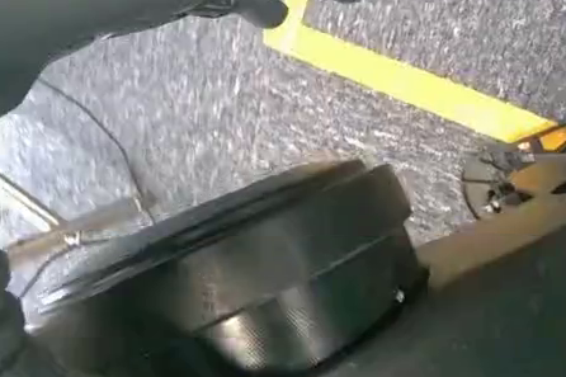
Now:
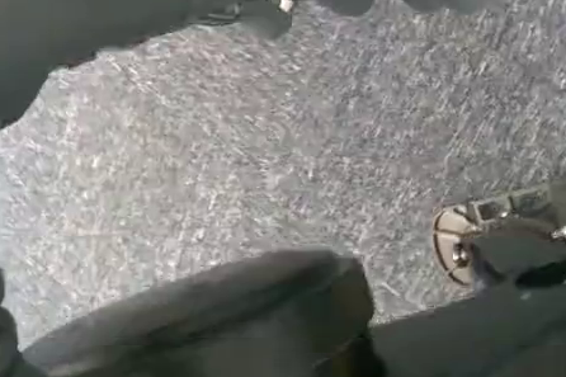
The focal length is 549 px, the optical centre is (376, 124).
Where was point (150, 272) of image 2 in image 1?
hidden
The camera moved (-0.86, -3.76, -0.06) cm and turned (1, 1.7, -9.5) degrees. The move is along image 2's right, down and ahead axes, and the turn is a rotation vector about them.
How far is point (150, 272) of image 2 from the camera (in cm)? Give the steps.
Match in image 1: hidden, so can't triangulate
Depth: about 75.3 cm
